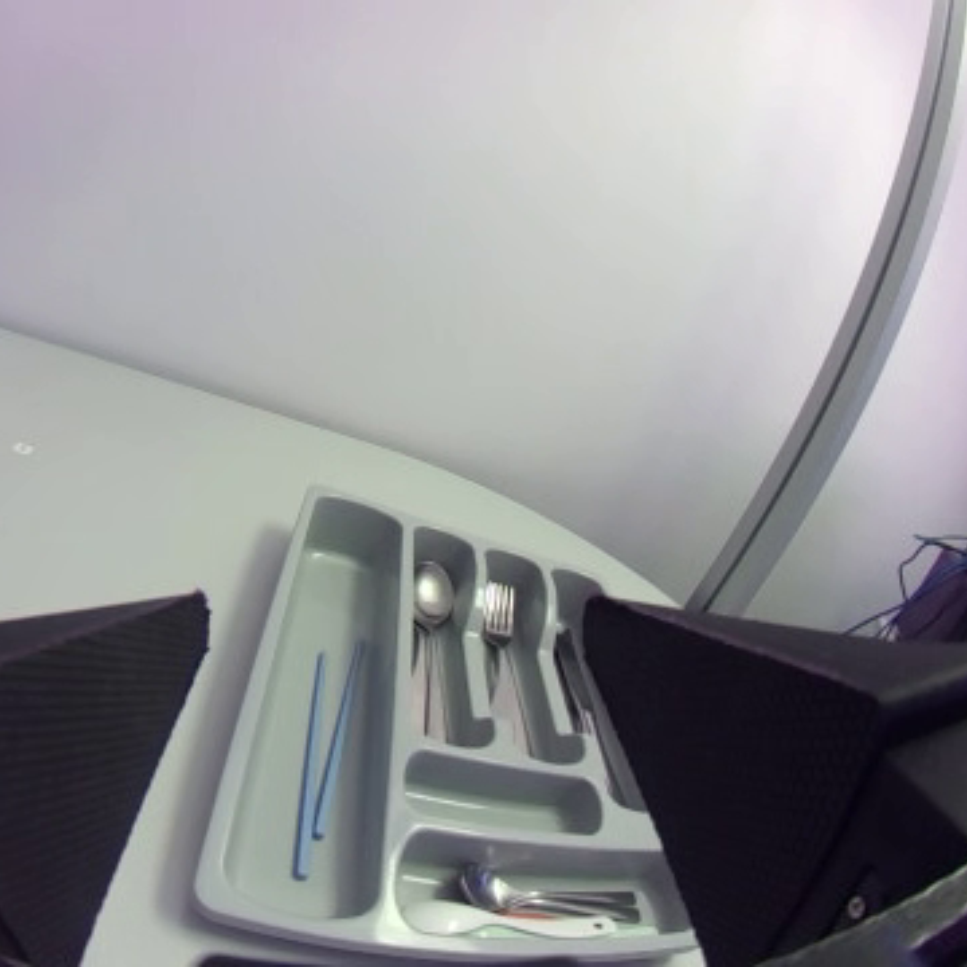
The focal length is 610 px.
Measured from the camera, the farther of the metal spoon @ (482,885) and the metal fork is the metal fork.
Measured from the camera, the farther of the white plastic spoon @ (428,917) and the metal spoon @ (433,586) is the metal spoon.
